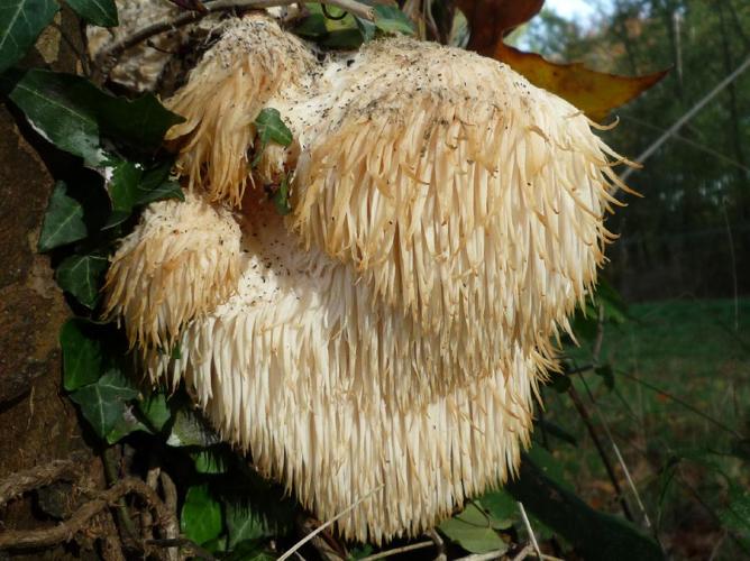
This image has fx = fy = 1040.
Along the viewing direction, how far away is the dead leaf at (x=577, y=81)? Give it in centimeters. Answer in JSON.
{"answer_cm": 56.6}
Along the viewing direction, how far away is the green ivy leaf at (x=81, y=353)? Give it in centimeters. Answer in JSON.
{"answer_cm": 50.5}
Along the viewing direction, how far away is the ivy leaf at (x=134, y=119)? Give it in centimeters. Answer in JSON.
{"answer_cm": 48.9}
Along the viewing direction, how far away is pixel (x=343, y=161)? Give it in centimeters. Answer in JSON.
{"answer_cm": 46.6}
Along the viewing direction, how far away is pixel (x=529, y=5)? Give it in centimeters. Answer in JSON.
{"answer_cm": 57.9}
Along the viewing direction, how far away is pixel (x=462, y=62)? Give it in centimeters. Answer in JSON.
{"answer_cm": 48.4}
